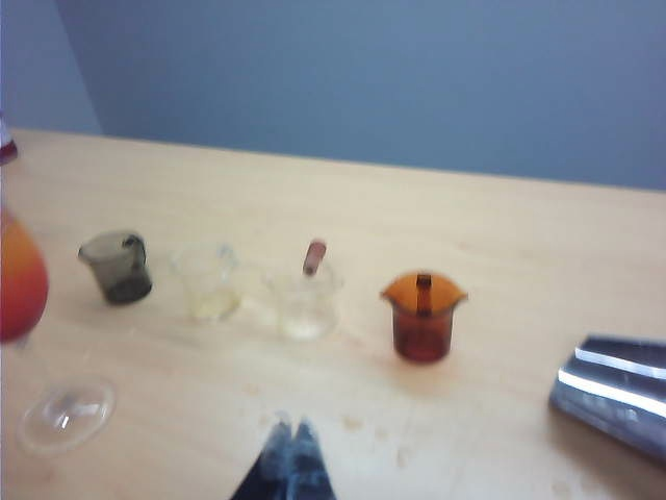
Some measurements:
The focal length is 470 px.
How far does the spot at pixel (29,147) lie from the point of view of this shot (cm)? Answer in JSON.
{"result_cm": 94.7}

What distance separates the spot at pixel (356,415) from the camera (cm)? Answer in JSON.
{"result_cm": 36.9}

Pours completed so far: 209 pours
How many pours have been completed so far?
209 pours

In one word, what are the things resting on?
Table

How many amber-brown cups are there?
One

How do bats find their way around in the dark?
Many bats use echolocation, making sounds and listening for the echoes.

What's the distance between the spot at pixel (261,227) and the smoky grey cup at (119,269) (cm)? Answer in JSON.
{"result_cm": 19.1}

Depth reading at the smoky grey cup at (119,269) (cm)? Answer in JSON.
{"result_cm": 47.8}

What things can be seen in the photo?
Small cups, a stemmed glass, a shiny metal object

